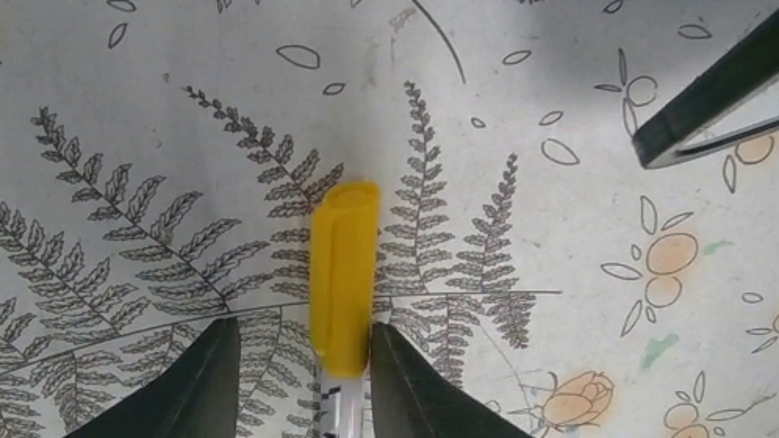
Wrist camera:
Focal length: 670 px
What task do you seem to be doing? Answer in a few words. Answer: Picking up or placing a marker
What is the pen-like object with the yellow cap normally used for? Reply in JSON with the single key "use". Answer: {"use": "writing or marking"}
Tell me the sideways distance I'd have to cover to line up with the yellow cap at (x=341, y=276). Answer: 0.3 inches to the right
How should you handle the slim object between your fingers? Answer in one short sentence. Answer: Grip it gently but firmly from both sides so that it doesn't slip or roll away.
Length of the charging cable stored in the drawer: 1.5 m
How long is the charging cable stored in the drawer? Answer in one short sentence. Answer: The charging cable in the drawer is 1.5 m long.
